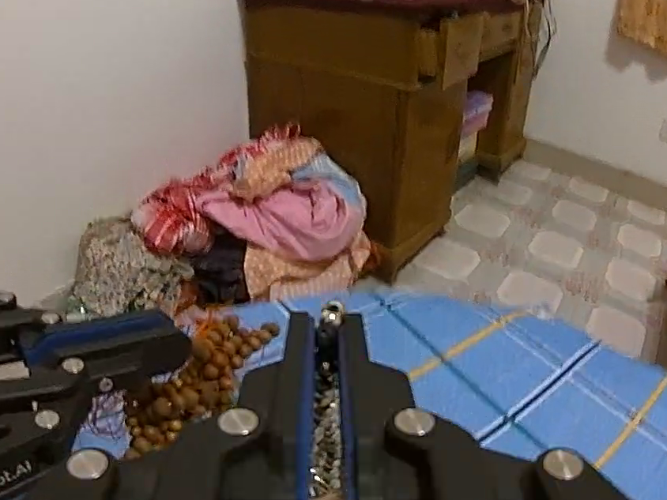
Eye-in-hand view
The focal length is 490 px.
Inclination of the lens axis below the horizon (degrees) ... 37
